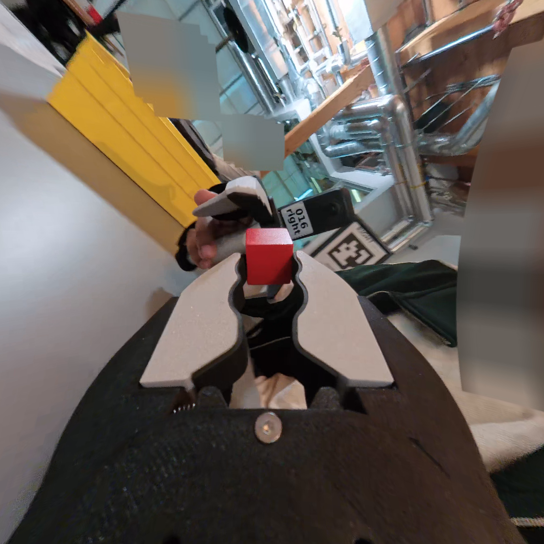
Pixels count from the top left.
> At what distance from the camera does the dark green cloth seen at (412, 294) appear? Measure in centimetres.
Roughly 34 centimetres from the viewpoint.
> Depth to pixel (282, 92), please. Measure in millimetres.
That's 4856 millimetres.
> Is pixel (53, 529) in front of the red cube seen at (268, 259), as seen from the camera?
yes
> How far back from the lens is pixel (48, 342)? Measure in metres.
Close to 0.12 metres.
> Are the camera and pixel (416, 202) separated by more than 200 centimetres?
yes
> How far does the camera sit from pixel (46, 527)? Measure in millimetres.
The camera is 40 millimetres from pixel (46, 527).
